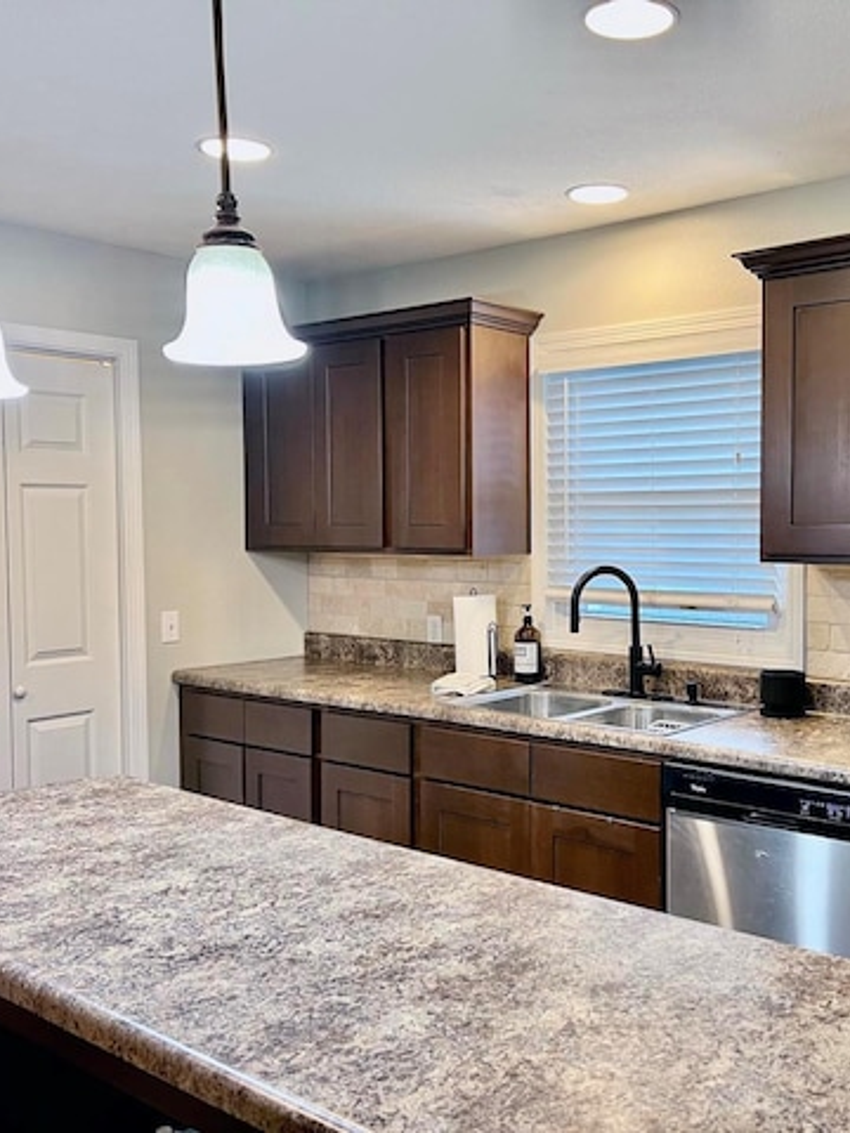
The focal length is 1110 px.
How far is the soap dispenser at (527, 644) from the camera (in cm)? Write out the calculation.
Endpoints: (526, 604), (531, 683)
Actual span: about 28.0 cm
Span in the image = sqrt((531 - 526)^2 + (683 - 604)^2) = 79 px
Distance = focal length * actual span / span in the image = 1110 * 28.0 / 79 = 393.4 cm
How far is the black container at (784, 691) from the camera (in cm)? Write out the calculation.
Endpoints: (784, 668), (784, 719)
Actual span: about 14.6 cm
Span in the image = 719 - 668 = 51 px
Distance = focal length * actual span / span in the image = 1110 * 14.6 / 51 = 317.8 cm
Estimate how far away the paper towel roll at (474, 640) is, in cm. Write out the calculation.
Endpoints: (476, 593), (476, 677)
Actual span: about 30.0 cm
Span in the image = 677 - 593 = 84 px
Distance = focal length * actual span / span in the image = 1110 * 30.0 / 84 = 396.4 cm
